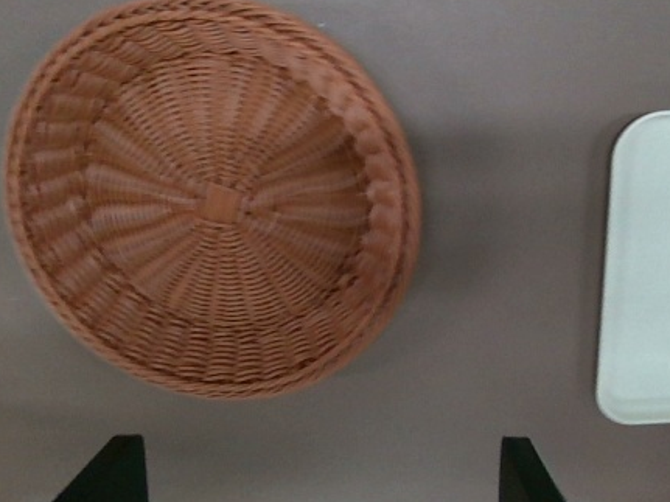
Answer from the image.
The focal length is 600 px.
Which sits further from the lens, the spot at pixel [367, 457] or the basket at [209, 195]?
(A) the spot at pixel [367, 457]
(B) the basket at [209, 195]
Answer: A
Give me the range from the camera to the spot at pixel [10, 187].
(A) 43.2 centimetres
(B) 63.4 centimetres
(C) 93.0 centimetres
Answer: A
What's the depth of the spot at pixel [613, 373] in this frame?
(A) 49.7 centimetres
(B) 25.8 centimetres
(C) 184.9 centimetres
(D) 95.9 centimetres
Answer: A
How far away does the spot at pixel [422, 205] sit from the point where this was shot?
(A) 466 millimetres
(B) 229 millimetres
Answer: A
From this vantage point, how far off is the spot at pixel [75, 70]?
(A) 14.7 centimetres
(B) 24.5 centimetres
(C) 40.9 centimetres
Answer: C
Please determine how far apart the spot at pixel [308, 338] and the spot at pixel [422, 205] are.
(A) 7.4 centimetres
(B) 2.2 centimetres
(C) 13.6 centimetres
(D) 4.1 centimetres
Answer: C
